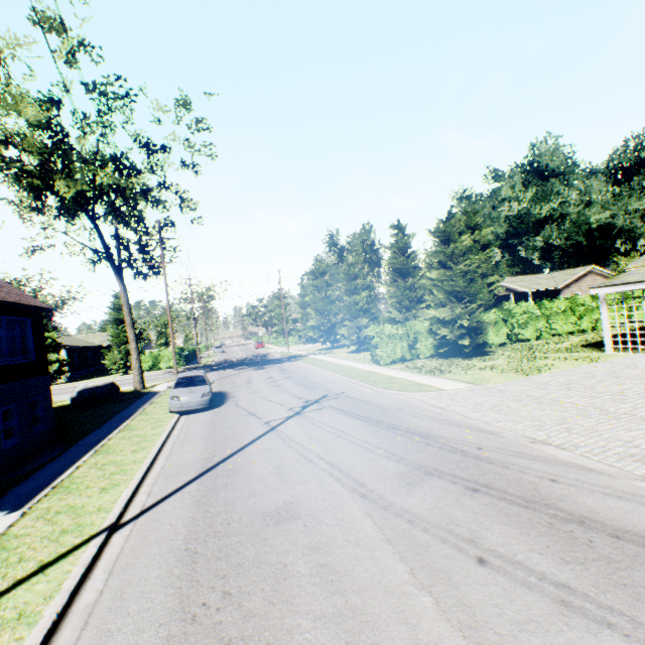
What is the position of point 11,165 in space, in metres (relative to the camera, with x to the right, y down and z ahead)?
(-19.25, -9.70, 19.97)

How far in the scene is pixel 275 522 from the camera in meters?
5.64

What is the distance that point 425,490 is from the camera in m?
6.07

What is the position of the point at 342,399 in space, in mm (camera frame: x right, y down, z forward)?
(860, 3375, 14117)

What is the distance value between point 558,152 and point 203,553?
8680cm

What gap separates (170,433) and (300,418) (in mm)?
4927

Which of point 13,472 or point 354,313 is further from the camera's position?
point 354,313

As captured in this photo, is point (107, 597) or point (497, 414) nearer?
point (107, 597)

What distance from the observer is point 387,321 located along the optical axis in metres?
30.4

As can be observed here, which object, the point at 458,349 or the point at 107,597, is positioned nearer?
the point at 107,597

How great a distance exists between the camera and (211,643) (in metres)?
3.55

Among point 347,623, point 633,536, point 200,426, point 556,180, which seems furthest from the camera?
point 556,180

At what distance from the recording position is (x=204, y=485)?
24.4 feet

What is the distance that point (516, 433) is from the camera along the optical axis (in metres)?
8.09

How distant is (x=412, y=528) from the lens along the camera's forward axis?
5031 millimetres

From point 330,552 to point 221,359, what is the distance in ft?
158

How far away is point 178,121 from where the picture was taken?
23062 millimetres

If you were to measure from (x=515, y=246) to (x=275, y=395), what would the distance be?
223 ft

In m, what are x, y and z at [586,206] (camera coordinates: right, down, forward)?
(46.25, -20.43, 56.59)

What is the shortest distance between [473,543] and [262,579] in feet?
9.73

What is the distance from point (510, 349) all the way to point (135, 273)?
31140 millimetres

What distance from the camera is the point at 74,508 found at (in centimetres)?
686

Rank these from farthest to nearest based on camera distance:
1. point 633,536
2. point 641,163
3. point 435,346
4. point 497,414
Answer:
point 641,163, point 435,346, point 497,414, point 633,536
